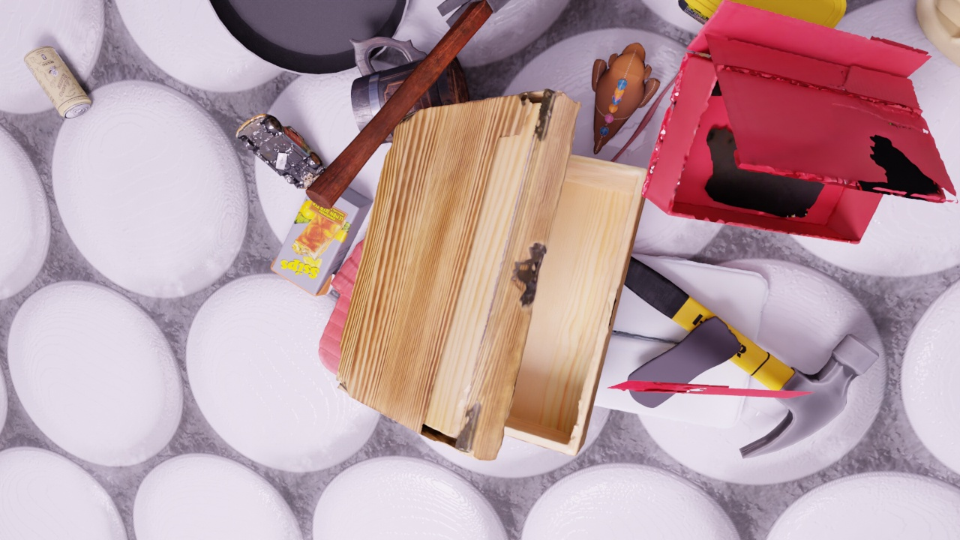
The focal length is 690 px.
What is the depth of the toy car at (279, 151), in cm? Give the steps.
Edge pixels: (245, 121), (315, 179)
Physical size ≈ 10.4 cm
Apparent size = sqrt((315 - 245)^2 + (179 - 121)^2) = 91 px
Depth = focal length * physical size / apparent size = 690 * 10.4 / 91 = 78.9 cm
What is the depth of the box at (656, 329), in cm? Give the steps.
Edge pixels: (698, 262), (668, 421)
Physical size ≈ 18.0 cm
Apparent size = sqrt((698 - 668)^2 + (421 - 262)^2) = 162 px
Depth = focal length * physical size / apparent size = 690 * 18.0 / 162 = 76.7 cm
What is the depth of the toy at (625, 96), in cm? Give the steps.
Edge pixels: (660, 81), (593, 150)
Physical size ≈ 9.6 cm
Apparent size = sqrt((660 - 593)^2 + (150 - 81)^2) = 96 px
Depth = focal length * physical size / apparent size = 690 * 9.6 / 96 = 69.0 cm
